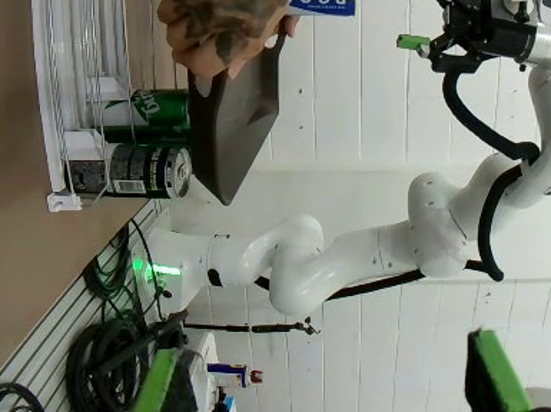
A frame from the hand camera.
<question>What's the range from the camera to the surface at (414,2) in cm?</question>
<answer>193</answer>
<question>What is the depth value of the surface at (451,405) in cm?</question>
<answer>270</answer>
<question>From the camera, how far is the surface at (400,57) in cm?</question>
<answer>203</answer>
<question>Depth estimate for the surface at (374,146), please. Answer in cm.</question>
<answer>218</answer>
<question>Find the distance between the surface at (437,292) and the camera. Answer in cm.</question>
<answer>243</answer>
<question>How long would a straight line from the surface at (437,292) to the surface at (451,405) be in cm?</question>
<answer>80</answer>
